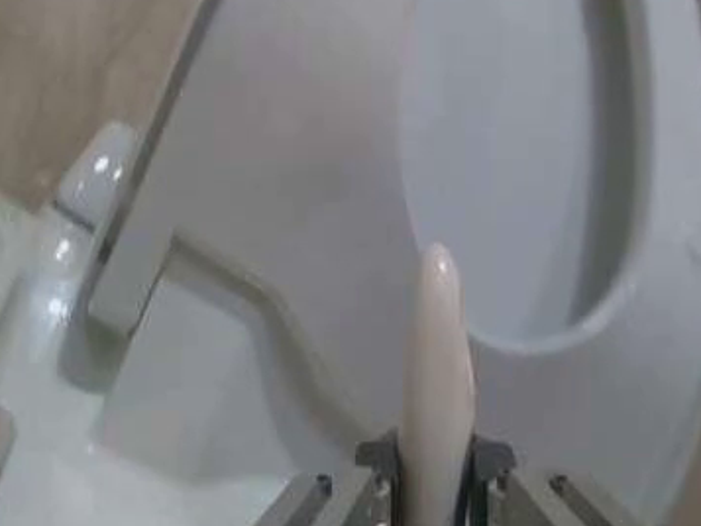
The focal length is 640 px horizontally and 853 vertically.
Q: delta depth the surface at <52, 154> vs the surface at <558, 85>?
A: around 0.110 m
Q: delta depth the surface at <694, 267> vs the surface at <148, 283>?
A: around 0.112 m
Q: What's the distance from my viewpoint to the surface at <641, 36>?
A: around 0.453 m
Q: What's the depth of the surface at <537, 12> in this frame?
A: around 0.472 m
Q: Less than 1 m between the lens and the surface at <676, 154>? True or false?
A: true
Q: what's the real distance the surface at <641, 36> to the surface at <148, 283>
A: around 0.367 m
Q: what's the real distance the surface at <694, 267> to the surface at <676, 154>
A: around 0.064 m
